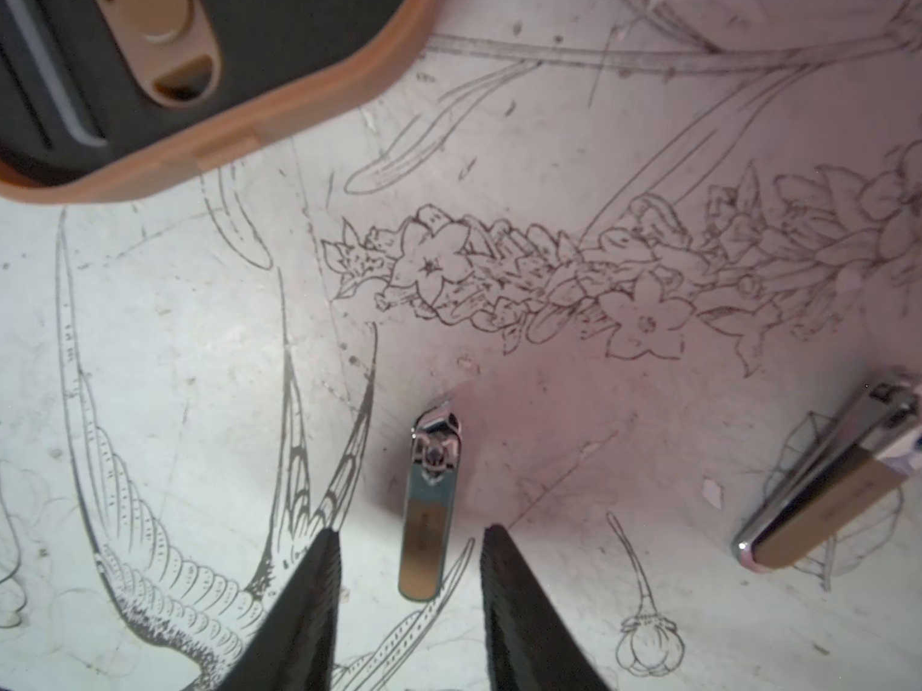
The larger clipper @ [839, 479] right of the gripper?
yep
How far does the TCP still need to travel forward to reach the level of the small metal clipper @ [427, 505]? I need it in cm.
approx. 1.1 cm
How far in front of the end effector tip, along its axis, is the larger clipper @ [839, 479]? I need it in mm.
approx. 6 mm
